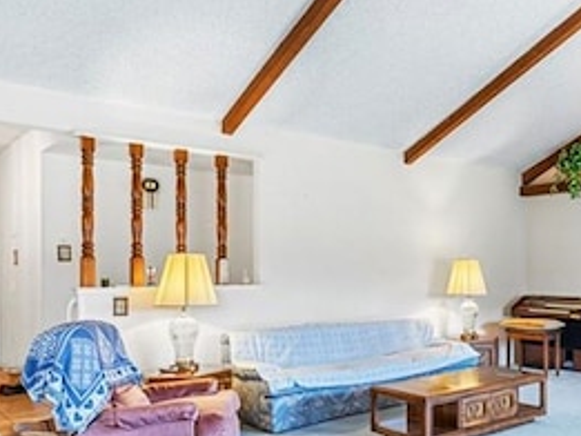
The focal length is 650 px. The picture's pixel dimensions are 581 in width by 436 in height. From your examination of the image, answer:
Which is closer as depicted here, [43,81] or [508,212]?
[43,81]

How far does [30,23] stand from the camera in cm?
489

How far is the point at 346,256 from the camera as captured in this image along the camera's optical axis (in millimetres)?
7024

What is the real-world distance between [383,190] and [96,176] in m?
2.97

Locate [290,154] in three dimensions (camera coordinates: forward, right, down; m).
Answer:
(6.75, 0.05, -0.61)

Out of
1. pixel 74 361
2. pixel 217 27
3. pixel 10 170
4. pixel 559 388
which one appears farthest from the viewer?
pixel 10 170

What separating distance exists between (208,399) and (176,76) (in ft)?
8.53

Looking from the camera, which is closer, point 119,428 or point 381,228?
point 119,428

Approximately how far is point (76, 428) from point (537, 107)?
5.51m

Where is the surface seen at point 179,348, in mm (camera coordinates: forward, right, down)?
(5675, -876, 1099)

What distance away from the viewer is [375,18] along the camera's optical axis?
16.9ft

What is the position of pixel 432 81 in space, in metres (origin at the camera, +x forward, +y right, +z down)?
(6.13, 1.36, -1.28)

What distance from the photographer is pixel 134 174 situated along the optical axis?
5.94 m

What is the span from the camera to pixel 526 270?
847 centimetres

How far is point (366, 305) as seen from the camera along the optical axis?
7.13m

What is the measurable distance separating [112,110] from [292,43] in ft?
5.47

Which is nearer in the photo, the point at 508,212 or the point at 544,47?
the point at 544,47

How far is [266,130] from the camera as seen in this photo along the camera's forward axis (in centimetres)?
659

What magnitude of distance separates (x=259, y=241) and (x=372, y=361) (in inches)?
63.1

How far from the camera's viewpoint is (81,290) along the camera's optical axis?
567cm

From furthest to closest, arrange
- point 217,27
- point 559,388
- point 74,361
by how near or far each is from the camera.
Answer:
point 559,388
point 217,27
point 74,361

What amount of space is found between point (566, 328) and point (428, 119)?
3.07m

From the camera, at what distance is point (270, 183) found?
6.60 metres
